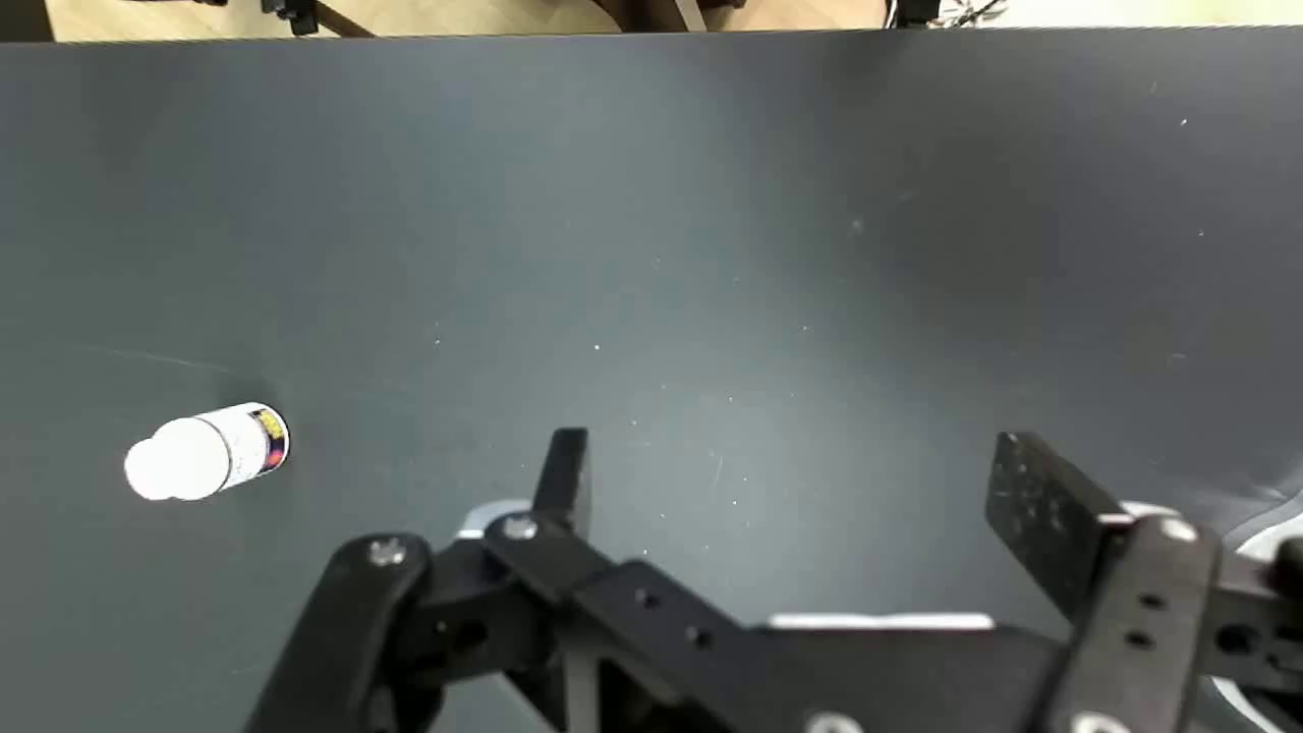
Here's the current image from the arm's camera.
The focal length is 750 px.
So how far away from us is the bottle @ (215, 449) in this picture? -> 51.9 centimeters
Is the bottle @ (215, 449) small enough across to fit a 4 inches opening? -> Yes
